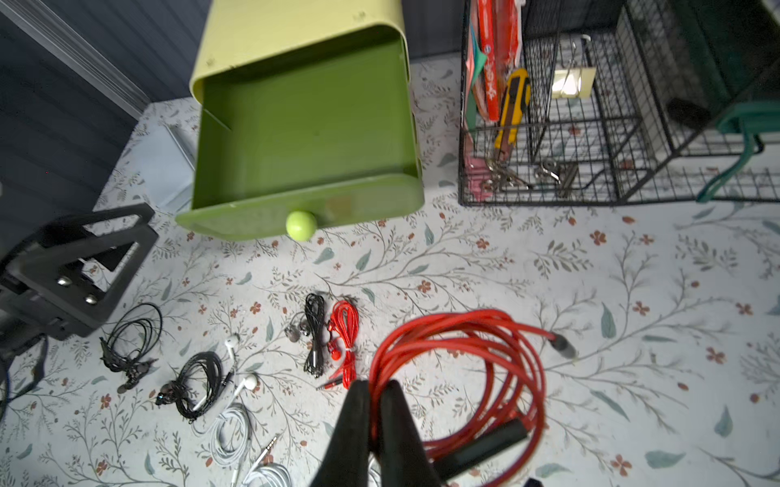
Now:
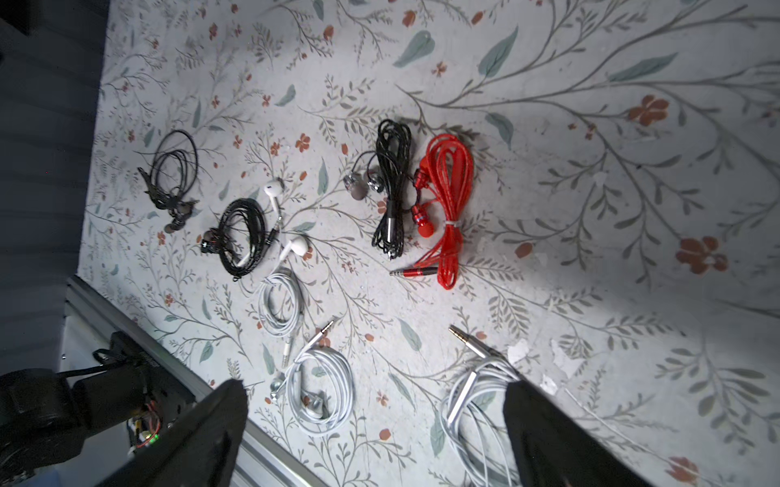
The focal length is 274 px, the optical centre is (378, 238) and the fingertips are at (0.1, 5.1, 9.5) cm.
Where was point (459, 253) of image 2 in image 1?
[355, 367]
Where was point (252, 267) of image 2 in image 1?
[208, 408]
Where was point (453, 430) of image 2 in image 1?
out of view
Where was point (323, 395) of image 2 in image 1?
out of view
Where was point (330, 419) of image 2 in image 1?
out of view
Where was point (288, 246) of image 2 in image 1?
[242, 383]
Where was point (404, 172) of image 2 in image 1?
[321, 322]
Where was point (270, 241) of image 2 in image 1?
[226, 382]
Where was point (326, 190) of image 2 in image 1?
[271, 338]
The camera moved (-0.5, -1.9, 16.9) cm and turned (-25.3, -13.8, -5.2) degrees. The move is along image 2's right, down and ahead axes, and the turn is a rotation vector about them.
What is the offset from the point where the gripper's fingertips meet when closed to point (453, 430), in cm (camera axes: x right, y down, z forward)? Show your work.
In image 1: out of view, so can't triangulate
Depth ~ 18.6 cm
Right of the camera ~ 5.1 cm
Down from the camera ~ 12.2 cm
From the fingertips = (right, down, depth) - fingertips = (5.1, 12.2, 18.6) - (0.1, 5.1, 9.5) = (5.0, 7.1, 9.1) cm
Between the fingers? no
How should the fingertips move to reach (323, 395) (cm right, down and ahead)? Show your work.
In image 1: out of view, so can't triangulate
Depth ~ 24.6 cm
Right of the camera ~ -4.9 cm
Down from the camera ~ 13.2 cm
From the fingertips = (right, down, depth) - fingertips = (-4.9, 13.2, 24.6) - (0.1, 5.1, 9.5) = (-5.0, 8.1, 15.1) cm
Between the fingers? no
